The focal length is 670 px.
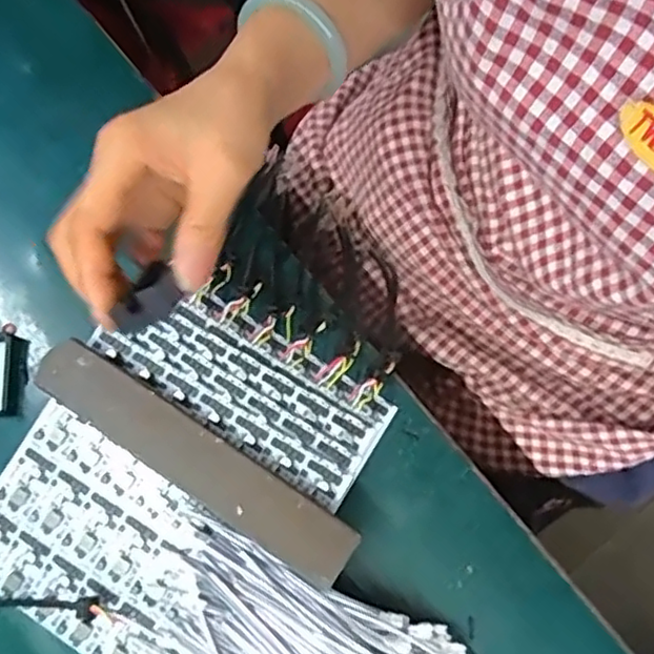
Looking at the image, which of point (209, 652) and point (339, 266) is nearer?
point (209, 652)

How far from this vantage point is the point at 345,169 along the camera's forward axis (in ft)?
1.780

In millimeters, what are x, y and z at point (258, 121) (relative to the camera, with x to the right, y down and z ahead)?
(-33, -99, 323)

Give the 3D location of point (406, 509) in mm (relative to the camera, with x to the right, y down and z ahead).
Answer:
(47, 107, 397)

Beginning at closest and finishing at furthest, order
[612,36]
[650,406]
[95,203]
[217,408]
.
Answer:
[612,36], [95,203], [217,408], [650,406]

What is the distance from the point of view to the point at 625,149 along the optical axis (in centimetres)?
25.7

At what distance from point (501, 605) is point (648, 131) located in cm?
27.1

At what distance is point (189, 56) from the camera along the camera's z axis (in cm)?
84.0

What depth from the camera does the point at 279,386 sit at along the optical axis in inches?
15.92

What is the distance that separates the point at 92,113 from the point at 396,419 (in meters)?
0.299

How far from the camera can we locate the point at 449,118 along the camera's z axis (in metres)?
0.445

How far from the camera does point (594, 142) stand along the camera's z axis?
26.6 centimetres

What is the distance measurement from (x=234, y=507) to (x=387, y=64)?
0.352 meters

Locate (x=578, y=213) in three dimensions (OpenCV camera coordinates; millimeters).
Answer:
(110, -49, 297)

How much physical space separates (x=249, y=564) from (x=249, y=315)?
0.151m

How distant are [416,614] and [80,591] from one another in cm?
19.2

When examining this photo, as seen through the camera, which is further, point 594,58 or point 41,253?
point 41,253

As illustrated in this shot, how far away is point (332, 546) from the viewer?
1.150 ft

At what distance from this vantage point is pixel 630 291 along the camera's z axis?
0.997ft

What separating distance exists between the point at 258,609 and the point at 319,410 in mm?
114

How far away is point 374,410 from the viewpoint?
40.7 cm

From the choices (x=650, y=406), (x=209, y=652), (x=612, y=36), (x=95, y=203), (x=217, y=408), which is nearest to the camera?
(x=612, y=36)
